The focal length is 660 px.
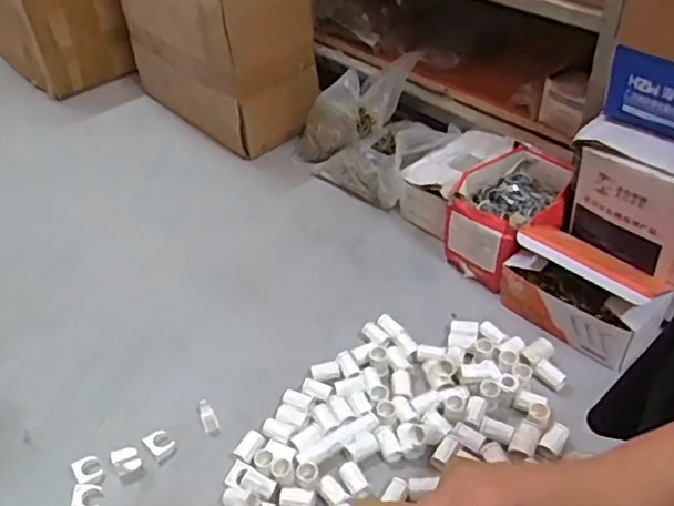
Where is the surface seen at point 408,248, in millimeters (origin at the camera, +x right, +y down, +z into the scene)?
(115, -8, 1060)

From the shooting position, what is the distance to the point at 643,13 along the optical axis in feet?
2.377

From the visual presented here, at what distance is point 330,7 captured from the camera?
50.40 inches

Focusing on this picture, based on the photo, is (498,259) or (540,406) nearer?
(540,406)

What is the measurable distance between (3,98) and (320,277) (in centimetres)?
100.4

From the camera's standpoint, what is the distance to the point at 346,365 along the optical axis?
2.883ft

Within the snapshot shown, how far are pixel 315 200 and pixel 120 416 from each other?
0.519m

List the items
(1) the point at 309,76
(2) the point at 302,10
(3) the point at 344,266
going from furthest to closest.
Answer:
(1) the point at 309,76
(2) the point at 302,10
(3) the point at 344,266

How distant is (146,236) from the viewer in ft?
3.824

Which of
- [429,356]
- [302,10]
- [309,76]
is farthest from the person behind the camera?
[309,76]

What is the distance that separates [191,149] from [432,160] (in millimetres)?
526

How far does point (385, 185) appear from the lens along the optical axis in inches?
42.88

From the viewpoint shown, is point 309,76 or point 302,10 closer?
point 302,10

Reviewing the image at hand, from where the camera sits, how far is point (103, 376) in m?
0.927

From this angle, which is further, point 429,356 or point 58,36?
point 58,36

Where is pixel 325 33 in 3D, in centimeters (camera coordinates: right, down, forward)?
(-2.4, -44.7, 133.8)

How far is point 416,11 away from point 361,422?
0.806 metres

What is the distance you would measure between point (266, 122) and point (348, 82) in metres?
0.210

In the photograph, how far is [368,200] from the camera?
45.29 inches

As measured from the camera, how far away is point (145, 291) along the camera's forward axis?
3.516ft

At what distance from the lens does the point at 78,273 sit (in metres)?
1.097

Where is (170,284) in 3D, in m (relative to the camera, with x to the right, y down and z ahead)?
(-0.277, 0.052, 1.078)

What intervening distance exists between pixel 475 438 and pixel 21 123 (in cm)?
122.2
